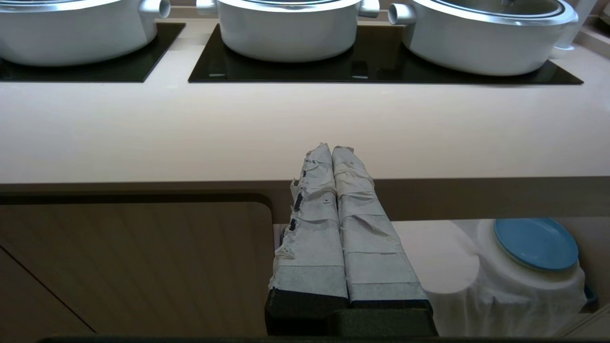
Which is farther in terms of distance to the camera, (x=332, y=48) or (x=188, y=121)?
(x=332, y=48)

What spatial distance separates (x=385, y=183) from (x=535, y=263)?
0.637 meters

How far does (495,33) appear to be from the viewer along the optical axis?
559 mm

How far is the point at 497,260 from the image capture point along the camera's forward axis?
79.7cm

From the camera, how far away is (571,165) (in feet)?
1.423

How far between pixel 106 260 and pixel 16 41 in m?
0.432

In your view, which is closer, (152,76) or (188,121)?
(188,121)

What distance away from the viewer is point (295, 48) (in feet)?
2.007

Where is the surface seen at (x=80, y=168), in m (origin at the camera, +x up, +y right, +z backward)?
(0.011, -0.290, -0.398)

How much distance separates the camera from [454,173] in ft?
1.358

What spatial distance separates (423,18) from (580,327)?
909 mm

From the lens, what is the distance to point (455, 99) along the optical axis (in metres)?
0.563

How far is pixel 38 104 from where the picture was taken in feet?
1.675

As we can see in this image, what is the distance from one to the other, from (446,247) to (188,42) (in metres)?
0.822

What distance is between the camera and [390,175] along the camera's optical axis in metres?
0.405

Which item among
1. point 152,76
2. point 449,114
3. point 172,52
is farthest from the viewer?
point 172,52

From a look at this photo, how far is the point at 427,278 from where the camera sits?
754 mm

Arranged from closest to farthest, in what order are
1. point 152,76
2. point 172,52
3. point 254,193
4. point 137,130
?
point 254,193, point 137,130, point 152,76, point 172,52

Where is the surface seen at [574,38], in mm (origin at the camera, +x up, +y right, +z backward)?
(364, 706, -809)

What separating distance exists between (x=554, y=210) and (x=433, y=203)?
0.650 ft

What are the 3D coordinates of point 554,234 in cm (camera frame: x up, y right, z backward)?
(-15.6, 66.7, -82.7)

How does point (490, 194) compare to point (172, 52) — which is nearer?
point (490, 194)

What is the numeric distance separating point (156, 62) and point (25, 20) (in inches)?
7.99
